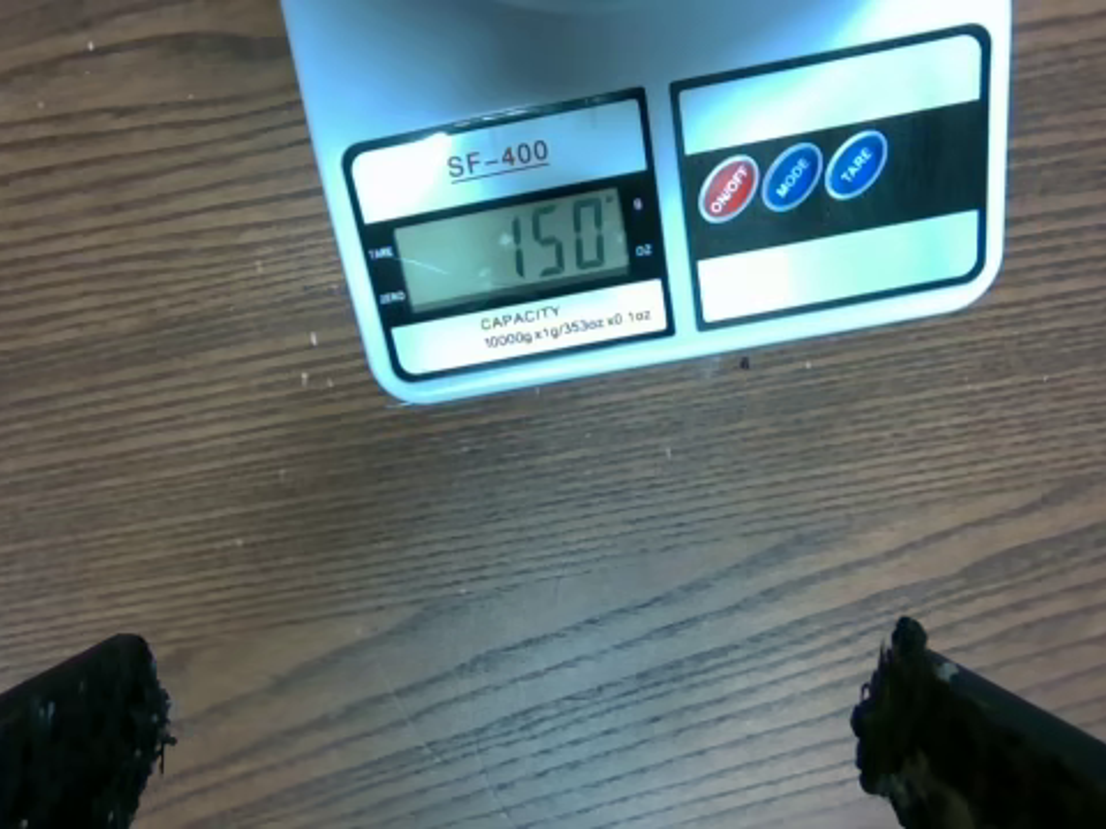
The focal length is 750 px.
What's the range from the camera to the display?
approx. 17.3 cm
What's the range from the camera to the scale?
approx. 16.8 cm
How wide must the gripper open to fit around the display?
approx. 2.0 cm
The display length?
approx. 5.2 cm
How long would a straight line from the scale at (650, 183) to the display at (503, 252) be?
approx. 3.7 cm
